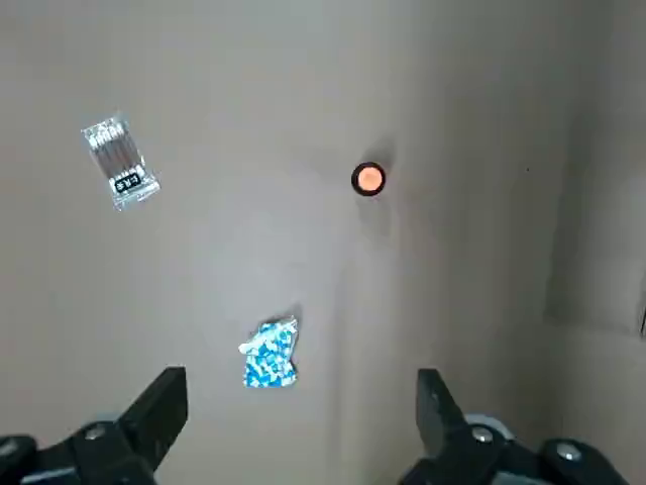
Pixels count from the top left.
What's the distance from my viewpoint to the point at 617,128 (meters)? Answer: 0.550
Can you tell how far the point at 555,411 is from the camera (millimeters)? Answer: 619
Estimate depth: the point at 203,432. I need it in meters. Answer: 0.653
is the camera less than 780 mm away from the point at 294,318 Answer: Yes
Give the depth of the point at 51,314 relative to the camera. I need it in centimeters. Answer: 63.2
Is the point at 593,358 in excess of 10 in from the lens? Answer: Yes
